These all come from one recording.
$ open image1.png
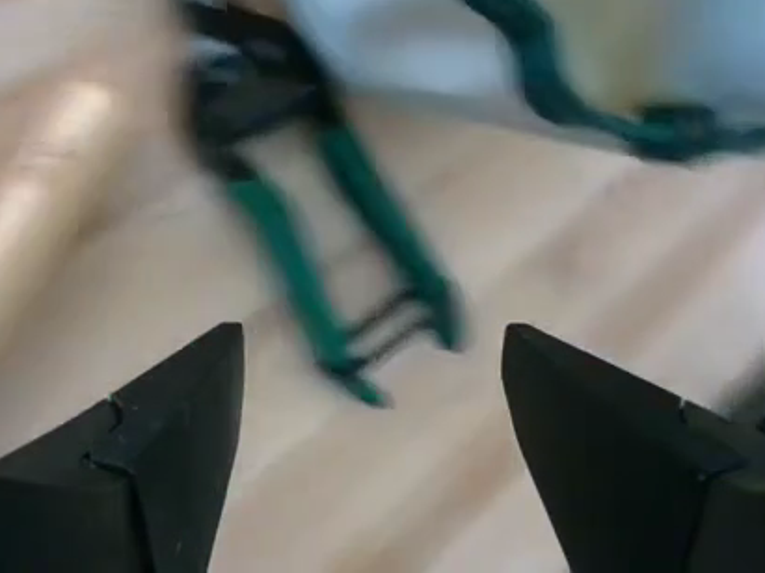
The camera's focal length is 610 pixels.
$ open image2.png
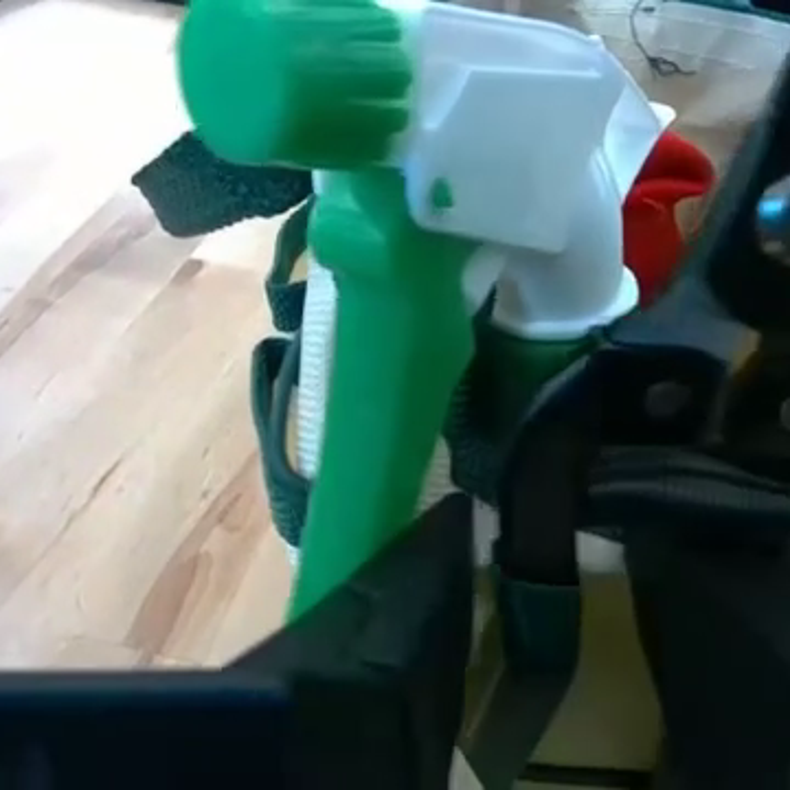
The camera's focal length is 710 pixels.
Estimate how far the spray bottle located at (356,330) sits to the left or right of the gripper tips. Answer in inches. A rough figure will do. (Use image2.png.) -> Left by 1 inch.
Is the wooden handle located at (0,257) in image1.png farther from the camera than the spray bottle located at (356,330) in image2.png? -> Yes.
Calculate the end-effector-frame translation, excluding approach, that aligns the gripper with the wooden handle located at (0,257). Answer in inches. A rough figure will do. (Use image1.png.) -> Left by 3 inches / up by 0 inches.
